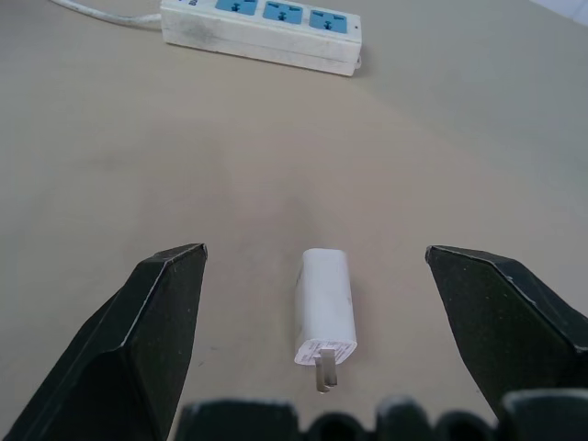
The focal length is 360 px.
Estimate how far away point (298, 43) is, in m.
0.309
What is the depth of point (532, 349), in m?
0.064
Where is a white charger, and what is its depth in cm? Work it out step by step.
Position in the image: (325, 307)
Edges: (325, 391), (327, 250)
Apparent size = sqrt((327 - 325)**2 + (391 - 250)**2) = 141 px
Physical size ~ 6.7 cm
Distance from the camera = focal length * physical size / apparent size = 360 * 6.7 / 141 = 17.1 cm
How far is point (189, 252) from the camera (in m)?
0.091
